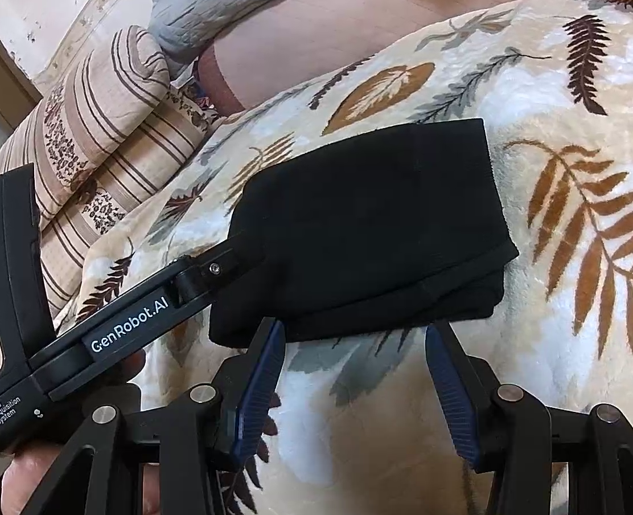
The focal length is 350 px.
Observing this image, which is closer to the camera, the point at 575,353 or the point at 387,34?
the point at 575,353

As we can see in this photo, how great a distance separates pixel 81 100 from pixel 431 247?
64.4 centimetres

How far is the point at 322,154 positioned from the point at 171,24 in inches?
25.17

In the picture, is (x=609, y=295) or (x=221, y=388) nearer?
(x=221, y=388)

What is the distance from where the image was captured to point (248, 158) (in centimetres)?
47.6

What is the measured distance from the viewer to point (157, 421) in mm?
76

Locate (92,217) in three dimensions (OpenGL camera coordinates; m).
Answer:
(-0.421, 0.066, -0.556)

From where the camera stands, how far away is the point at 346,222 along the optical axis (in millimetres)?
224

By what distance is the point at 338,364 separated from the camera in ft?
0.714

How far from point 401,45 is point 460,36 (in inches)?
4.77

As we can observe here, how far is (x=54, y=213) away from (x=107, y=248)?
0.152 meters

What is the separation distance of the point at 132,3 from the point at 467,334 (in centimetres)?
122.2

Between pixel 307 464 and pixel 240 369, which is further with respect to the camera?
pixel 307 464

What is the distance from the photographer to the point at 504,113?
22.4 centimetres

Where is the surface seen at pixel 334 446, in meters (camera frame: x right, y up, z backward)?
(0.008, -0.111, -0.184)

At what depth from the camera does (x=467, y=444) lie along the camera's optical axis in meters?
0.072

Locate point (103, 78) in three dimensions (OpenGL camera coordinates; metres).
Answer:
(-0.393, 0.309, -0.485)

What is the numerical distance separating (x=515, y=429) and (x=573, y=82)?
0.332 meters

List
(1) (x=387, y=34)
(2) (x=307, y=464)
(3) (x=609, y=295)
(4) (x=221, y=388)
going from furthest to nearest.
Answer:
(1) (x=387, y=34) → (2) (x=307, y=464) → (3) (x=609, y=295) → (4) (x=221, y=388)

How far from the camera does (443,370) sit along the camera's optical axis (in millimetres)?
99

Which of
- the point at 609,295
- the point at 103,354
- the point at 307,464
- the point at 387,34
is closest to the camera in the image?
the point at 103,354

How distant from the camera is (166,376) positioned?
0.928 ft

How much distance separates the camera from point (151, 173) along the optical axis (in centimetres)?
58.7
